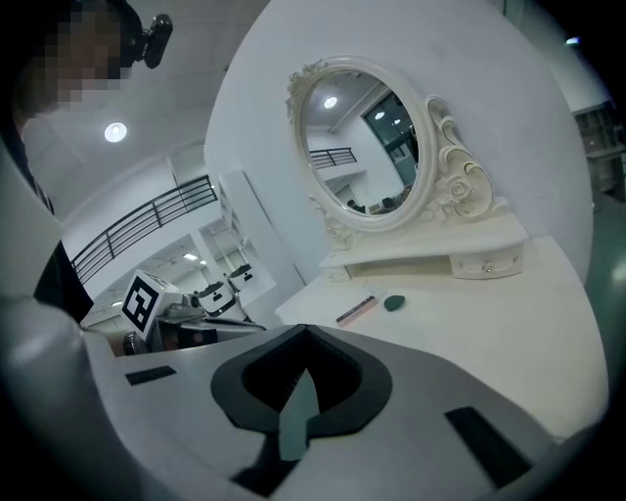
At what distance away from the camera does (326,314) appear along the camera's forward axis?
47.3cm

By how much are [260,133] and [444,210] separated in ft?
3.725

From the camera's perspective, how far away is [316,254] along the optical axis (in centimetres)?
103.7

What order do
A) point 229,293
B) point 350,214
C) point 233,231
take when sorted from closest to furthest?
point 350,214
point 233,231
point 229,293

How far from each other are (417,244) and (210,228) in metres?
4.014

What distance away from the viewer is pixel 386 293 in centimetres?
40.4

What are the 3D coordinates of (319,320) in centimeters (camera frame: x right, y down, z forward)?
(2.7, 22.8, 46.1)

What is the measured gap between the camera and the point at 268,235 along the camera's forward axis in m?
1.331

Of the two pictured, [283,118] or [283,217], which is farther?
[283,217]

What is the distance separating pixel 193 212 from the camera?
2843 mm

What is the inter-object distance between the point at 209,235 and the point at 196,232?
0.635m

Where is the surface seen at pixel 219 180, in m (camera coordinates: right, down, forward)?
(-0.859, -0.665, 1.178)

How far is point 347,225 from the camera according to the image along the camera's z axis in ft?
2.038

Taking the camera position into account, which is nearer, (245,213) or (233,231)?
(245,213)

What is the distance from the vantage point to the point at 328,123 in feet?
1.583

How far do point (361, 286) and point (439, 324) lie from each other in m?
0.315

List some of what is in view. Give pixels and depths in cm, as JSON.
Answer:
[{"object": "stick", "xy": [355, 310], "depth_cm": 38.6}]

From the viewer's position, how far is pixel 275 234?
4.463 ft
